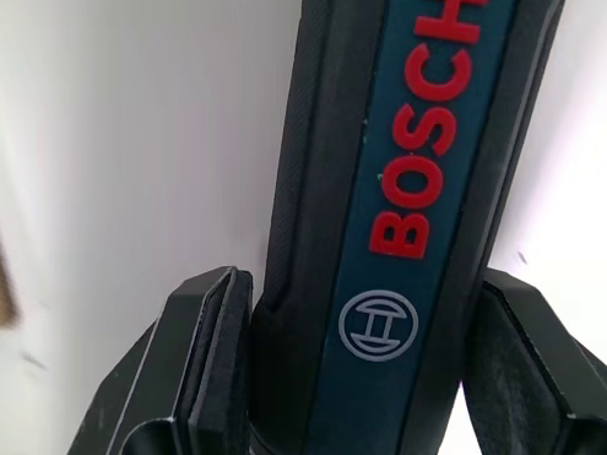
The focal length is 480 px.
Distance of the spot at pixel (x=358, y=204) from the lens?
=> 6.6 centimeters.
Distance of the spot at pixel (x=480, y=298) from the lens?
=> 8.0 centimeters.
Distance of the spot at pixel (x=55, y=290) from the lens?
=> 10.8 centimeters.
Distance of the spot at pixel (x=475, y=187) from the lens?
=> 6.7 centimeters.
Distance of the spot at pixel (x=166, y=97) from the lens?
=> 9.0 centimeters.
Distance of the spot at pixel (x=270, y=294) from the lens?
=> 7.9 centimeters.
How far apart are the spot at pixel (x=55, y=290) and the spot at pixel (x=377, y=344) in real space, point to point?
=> 7.6 centimeters.
